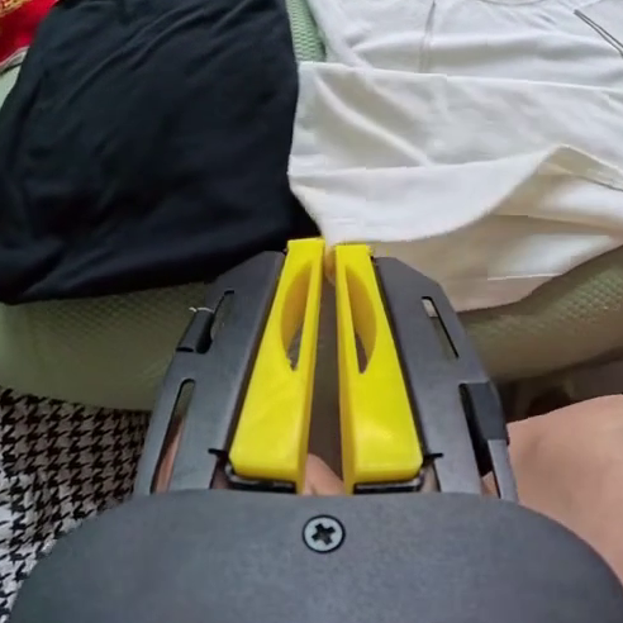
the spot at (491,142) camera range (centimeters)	24.3
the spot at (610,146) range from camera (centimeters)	23.2
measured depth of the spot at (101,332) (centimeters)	26.5
